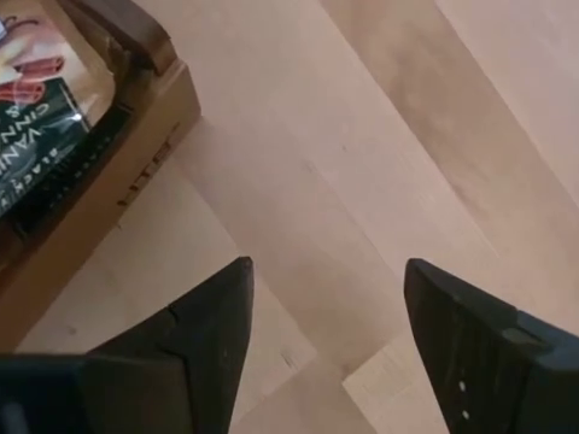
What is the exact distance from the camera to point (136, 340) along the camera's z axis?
63 millimetres

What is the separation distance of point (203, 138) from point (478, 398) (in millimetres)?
135

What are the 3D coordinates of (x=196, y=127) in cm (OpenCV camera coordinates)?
(-3.9, -3.8, 16.5)

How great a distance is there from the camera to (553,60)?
0.619ft

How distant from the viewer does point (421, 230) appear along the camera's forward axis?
6.91 inches

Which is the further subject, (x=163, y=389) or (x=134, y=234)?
(x=134, y=234)

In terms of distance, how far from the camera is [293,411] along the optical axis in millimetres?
164

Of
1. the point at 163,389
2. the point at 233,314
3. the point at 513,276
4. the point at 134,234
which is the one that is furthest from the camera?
the point at 513,276

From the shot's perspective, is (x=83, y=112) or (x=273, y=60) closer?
(x=83, y=112)

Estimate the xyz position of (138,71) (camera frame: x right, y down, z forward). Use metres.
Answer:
(-0.043, -0.041, 0.111)

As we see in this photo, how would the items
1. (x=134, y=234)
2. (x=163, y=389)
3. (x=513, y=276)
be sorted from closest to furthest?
(x=163, y=389) → (x=134, y=234) → (x=513, y=276)

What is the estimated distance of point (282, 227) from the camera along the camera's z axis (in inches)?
6.60

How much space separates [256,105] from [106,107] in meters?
0.081

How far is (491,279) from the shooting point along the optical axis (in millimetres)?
178

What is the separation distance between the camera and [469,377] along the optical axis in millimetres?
75

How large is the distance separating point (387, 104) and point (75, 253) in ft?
0.464

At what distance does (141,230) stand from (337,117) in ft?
0.315

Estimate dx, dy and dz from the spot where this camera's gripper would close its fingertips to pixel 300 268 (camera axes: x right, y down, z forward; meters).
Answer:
(-0.008, 0.004, 0.059)

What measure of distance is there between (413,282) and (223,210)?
89 millimetres

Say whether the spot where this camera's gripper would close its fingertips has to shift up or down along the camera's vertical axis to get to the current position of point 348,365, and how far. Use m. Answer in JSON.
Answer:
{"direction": "down", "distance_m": 0.046}

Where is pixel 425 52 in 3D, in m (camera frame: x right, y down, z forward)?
(0.063, -0.077, 0.180)

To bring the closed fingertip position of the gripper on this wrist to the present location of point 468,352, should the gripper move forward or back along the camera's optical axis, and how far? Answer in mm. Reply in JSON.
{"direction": "back", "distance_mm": 34}

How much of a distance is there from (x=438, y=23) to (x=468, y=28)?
0.051 feet

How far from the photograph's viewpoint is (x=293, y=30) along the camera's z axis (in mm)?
173

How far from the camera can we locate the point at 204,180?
6.48 inches

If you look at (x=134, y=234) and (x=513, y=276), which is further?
(x=513, y=276)

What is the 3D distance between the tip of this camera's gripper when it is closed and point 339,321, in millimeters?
66
